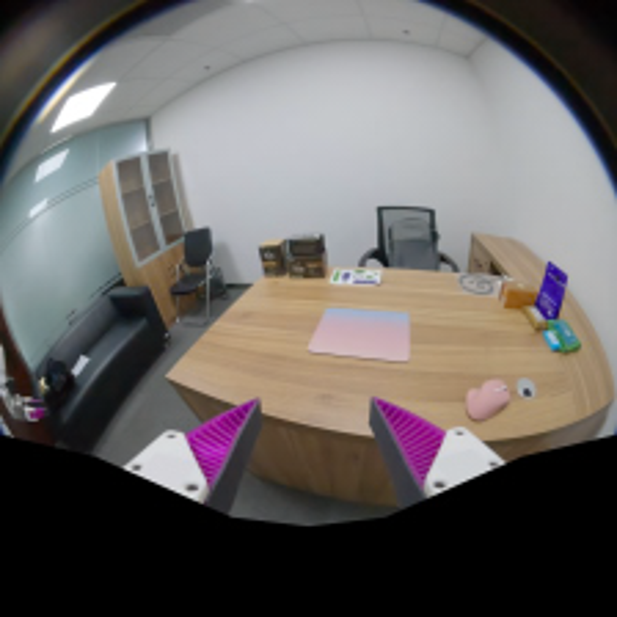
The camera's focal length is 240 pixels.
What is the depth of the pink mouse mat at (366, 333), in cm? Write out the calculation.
Actual size ≈ 26.0 cm
Opposite edges: (316, 330), (409, 337)
Size in the image = √((409 - 316)² + (337 - 330)²) = 93 px
Distance from the camera = focal length · actual size / size in the image = 240 · 26.0 / 93 = 67.1 cm
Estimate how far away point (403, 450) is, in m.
0.089
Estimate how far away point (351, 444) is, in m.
0.430
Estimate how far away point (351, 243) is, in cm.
211.9
